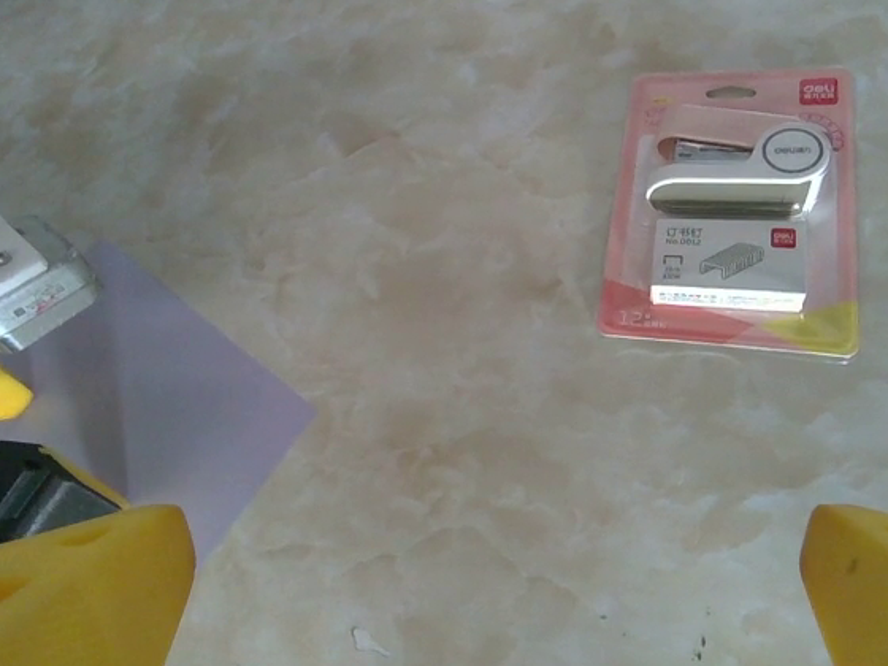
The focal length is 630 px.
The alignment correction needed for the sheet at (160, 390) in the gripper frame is 16.3cm left and 9.8cm down.
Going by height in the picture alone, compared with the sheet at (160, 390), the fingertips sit lower.
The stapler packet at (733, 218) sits 18.6cm from the gripper's fingertips.
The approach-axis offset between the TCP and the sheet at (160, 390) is 18.6cm.
